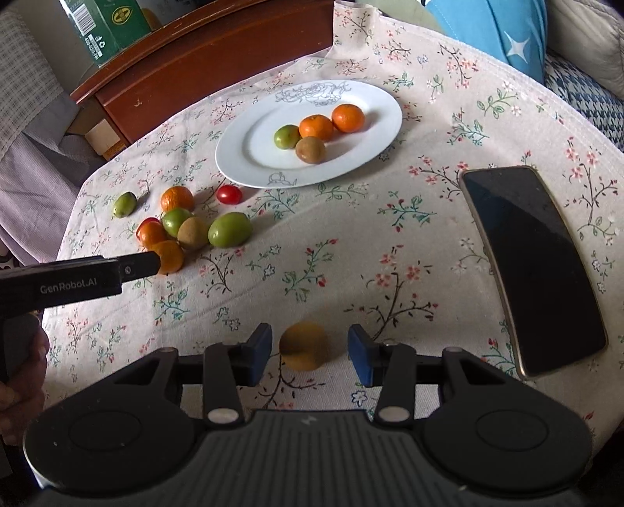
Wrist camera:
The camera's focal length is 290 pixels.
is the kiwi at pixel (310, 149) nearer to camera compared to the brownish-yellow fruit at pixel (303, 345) No.
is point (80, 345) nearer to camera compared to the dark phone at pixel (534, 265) No.
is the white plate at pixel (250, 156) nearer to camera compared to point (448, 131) No.
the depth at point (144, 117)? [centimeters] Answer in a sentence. Measured from the camera, point (144, 117) is 39.7 cm away.
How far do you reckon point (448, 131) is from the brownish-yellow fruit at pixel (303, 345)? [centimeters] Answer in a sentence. The estimated distance from the brownish-yellow fruit at pixel (303, 345) to point (448, 131) is 23.6 cm.
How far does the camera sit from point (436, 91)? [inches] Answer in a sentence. The distance between the lens and point (436, 91) is 10.1 in.
